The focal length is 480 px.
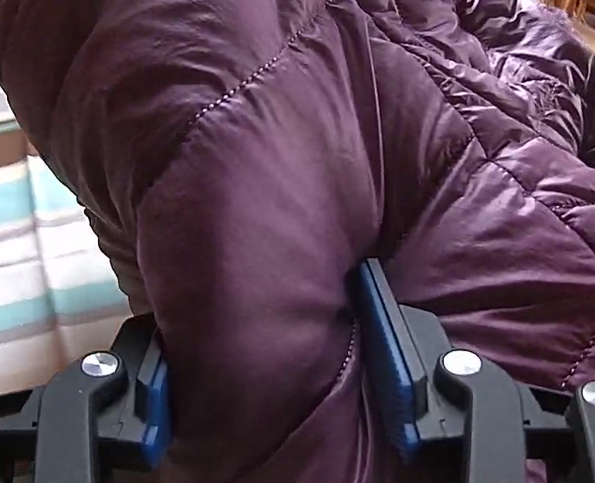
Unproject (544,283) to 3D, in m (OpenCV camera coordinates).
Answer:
(0.068, 0.014, 0.119)

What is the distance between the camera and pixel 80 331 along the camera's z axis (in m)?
0.24

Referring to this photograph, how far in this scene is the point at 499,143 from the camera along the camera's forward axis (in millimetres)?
155

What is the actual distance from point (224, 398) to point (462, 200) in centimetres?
9.0

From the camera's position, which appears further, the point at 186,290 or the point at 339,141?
the point at 339,141

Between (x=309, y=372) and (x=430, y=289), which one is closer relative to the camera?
(x=309, y=372)

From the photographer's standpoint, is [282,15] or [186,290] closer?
[186,290]

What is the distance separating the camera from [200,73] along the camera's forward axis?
8.8 centimetres

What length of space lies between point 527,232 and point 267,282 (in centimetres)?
8.1

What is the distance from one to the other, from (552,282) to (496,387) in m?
0.06

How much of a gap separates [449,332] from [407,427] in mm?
49

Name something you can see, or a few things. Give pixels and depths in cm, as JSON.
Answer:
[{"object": "purple quilted puffer jacket", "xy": [292, 105], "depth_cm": 10.3}]

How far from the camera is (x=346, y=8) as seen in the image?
13.1 centimetres

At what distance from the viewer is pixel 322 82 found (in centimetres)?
11.3

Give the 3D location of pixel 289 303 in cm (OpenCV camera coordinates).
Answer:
(-0.2, 1.3, 9.8)

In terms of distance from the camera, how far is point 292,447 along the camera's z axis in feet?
0.31

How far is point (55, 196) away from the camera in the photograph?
30.0cm

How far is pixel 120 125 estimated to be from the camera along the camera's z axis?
0.09 meters
